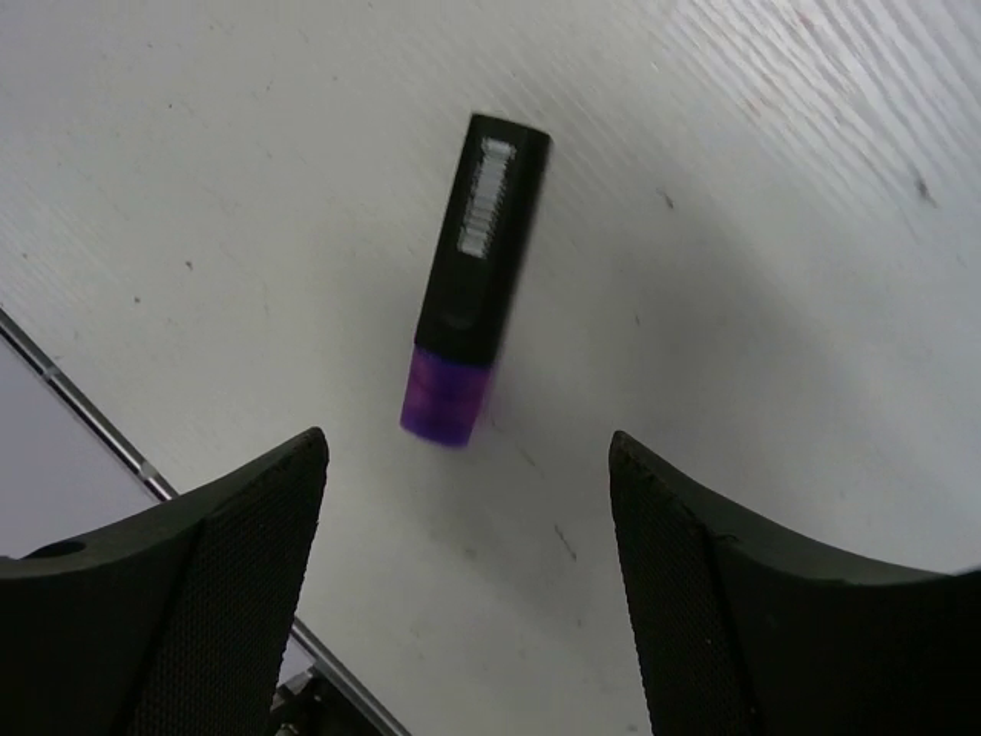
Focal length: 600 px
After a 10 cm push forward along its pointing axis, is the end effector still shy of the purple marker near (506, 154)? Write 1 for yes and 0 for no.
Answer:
0
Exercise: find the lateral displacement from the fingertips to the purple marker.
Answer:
right 1.0 cm
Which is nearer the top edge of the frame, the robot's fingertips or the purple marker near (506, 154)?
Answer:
the purple marker near (506, 154)
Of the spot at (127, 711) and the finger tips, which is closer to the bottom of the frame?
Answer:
the spot at (127, 711)
